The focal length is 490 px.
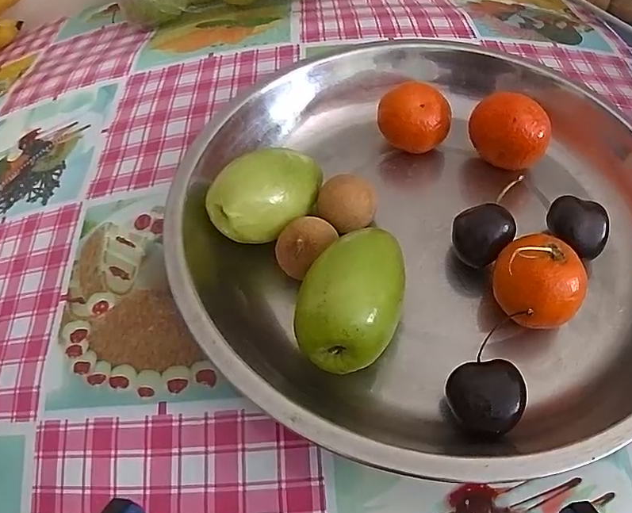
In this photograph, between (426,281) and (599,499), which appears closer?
(599,499)

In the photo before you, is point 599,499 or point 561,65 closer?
point 599,499

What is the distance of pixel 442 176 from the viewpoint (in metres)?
0.237

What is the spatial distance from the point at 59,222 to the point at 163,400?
13.2cm

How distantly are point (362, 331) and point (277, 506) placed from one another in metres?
0.067

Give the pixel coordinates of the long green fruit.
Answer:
[350,301]

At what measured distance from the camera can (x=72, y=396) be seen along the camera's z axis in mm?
184

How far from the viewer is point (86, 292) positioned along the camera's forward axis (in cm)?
21.6

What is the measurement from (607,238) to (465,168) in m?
0.079

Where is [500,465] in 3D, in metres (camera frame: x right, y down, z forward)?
(0.053, 0.058, 0.122)

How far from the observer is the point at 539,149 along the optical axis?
21.3cm

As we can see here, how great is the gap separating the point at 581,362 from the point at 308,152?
165 mm

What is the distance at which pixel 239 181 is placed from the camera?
0.198m

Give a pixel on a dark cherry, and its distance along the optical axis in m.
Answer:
(485, 396), 0.147 m

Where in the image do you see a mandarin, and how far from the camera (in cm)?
[539,281], 16.1 cm

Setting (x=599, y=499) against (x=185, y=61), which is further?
(x=185, y=61)

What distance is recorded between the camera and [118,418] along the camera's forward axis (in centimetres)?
17.6

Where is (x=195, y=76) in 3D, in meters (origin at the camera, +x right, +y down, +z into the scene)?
(-0.082, -0.126, 0.312)

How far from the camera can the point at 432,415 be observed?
163 millimetres

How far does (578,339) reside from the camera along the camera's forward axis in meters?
0.178
